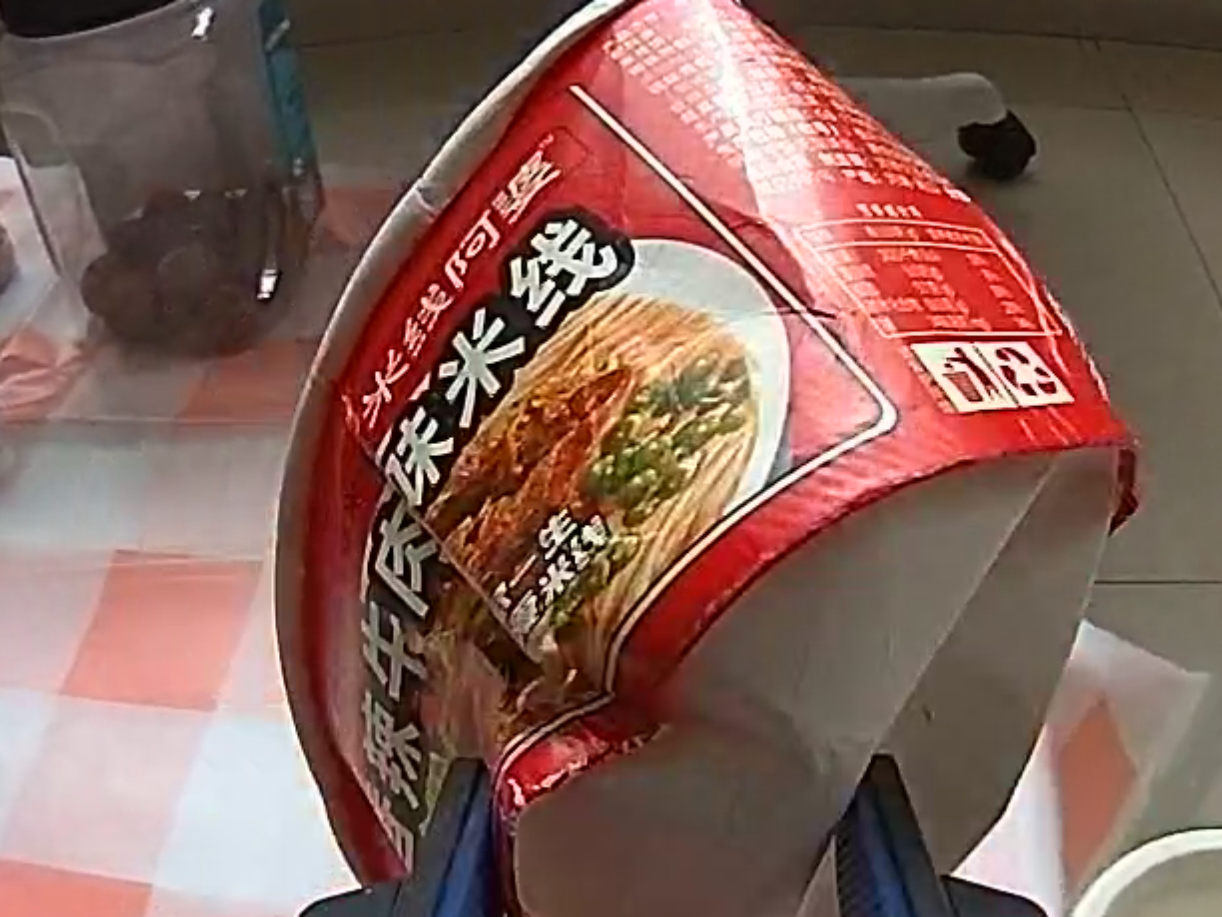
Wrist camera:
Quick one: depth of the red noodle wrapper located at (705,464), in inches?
4.0 in
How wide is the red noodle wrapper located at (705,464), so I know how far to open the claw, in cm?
10.0 cm
